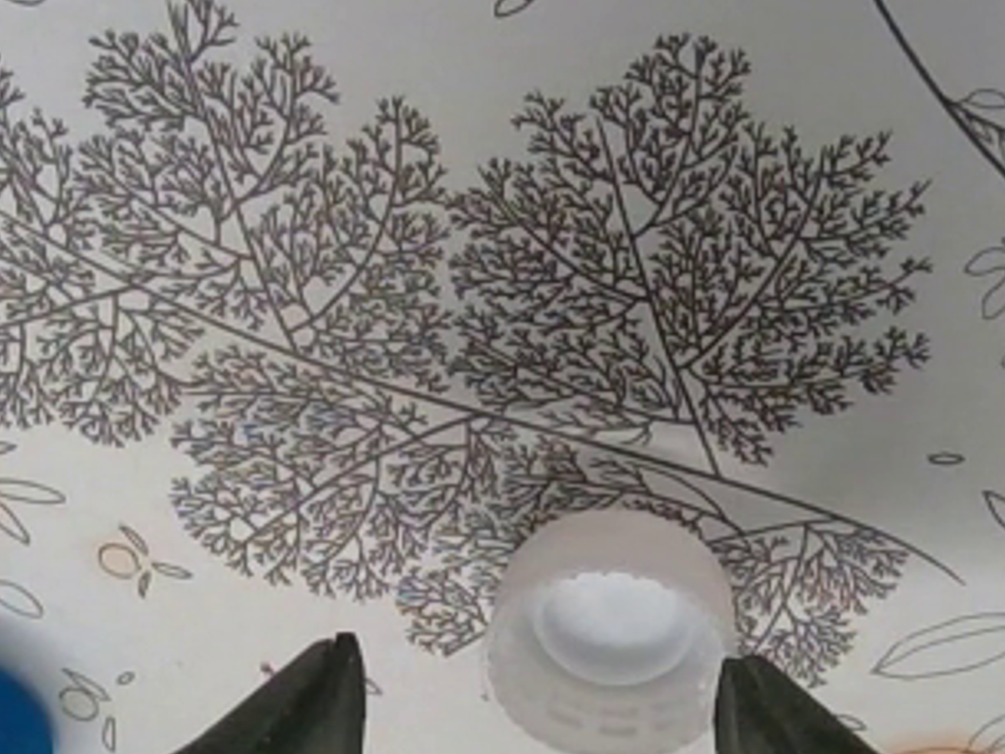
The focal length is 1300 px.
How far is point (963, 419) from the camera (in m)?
0.15
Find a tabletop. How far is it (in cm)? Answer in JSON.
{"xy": [486, 54], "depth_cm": 13.1}
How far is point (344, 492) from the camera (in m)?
0.16
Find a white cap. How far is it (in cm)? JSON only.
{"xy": [614, 637], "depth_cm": 16.2}
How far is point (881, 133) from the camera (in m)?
0.13
